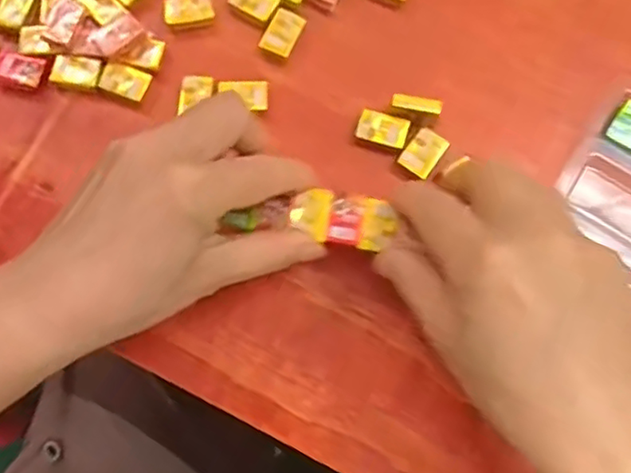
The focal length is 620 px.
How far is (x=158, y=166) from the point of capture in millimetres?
228

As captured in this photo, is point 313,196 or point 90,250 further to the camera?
point 313,196

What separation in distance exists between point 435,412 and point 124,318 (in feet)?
0.507

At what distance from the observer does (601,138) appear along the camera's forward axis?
0.323 m

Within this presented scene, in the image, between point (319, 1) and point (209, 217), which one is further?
point (319, 1)

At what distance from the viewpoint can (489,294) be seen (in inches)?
8.49

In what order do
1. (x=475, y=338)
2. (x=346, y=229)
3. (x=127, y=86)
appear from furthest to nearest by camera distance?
(x=127, y=86)
(x=346, y=229)
(x=475, y=338)

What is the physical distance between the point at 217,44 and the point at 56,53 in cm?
8.6

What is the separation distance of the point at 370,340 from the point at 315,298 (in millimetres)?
34

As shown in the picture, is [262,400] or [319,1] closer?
[262,400]

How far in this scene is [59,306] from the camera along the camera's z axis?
227mm

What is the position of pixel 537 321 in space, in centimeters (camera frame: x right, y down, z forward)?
(7.5, 2.9, 21.0)

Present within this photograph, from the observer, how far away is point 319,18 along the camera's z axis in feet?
1.107

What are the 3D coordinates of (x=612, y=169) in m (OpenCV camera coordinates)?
(0.152, -0.035, 0.320)

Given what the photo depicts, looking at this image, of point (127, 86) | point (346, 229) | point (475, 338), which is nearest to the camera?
point (475, 338)

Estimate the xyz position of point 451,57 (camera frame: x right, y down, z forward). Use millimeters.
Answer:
(74, -98, 340)

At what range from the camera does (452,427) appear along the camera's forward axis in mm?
297

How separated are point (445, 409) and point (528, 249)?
115mm

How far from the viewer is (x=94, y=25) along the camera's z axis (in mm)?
331

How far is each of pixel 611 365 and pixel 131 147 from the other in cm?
18.8

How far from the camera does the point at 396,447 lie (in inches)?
11.57

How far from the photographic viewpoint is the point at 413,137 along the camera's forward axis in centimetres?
32.2

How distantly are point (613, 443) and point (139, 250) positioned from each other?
0.176 metres
